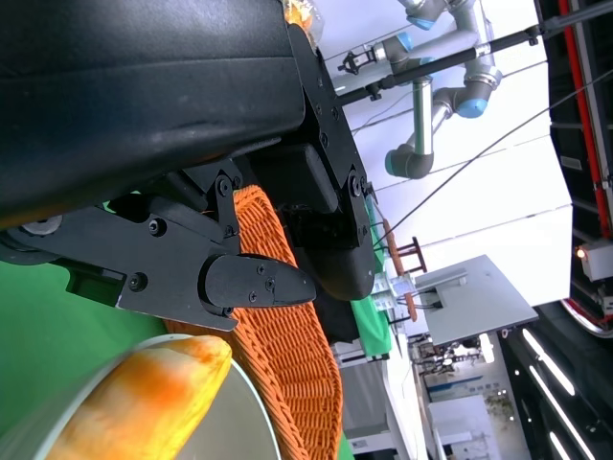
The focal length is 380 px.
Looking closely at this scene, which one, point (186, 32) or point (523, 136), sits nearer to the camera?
point (186, 32)

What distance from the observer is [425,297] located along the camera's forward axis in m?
1.50

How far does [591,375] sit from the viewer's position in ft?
12.89

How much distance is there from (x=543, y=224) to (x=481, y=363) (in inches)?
121.06

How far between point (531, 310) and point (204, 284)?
134.8 centimetres

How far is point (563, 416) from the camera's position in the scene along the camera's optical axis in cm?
427.3

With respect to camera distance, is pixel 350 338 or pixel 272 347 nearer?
pixel 272 347

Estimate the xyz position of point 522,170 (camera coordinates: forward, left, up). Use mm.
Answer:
(1795, -1009, 293)

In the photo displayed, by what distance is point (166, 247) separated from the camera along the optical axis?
0.11 metres

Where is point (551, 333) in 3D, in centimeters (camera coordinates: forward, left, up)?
(433.9, -278.3, -118.6)

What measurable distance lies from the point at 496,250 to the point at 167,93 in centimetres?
212.5

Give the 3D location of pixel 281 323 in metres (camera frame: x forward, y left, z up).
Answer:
(0.461, 0.038, -0.113)

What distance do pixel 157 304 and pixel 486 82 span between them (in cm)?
166.4

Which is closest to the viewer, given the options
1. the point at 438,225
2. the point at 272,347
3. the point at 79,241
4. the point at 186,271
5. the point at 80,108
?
the point at 80,108

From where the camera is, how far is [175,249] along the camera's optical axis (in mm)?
115

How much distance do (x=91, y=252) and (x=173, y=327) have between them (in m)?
0.25

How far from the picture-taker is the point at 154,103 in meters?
0.07

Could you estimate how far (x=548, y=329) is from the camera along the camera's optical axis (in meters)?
4.34

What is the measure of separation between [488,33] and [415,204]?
2.640 ft

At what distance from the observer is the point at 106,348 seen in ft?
0.87

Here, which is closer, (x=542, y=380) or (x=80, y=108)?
(x=80, y=108)

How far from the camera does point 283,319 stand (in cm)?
46.2

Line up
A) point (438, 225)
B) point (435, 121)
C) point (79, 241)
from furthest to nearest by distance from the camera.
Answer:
point (438, 225) > point (435, 121) > point (79, 241)
